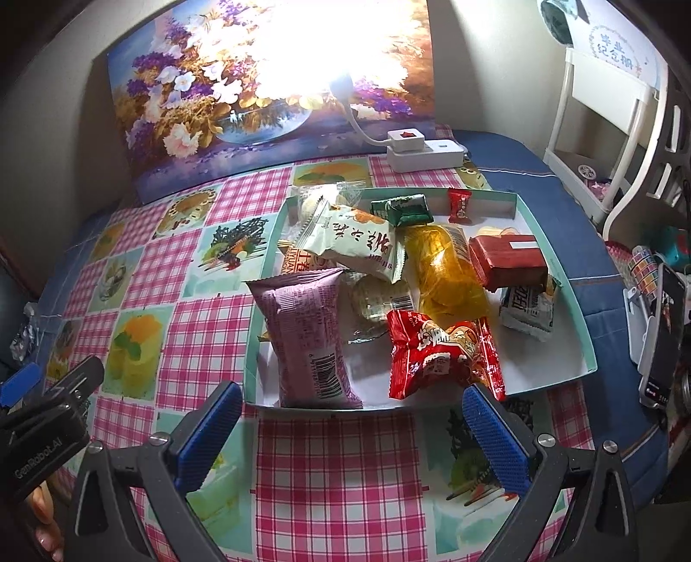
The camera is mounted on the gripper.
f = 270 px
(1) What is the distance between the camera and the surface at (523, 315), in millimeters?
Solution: 189
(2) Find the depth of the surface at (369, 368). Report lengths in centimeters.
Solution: 20.7
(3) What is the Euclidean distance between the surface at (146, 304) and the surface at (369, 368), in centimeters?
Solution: 29.1
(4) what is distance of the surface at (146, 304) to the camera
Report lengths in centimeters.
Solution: 27.0
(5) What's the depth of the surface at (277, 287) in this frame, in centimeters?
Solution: 16.8
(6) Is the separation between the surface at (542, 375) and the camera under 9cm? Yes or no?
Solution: No.
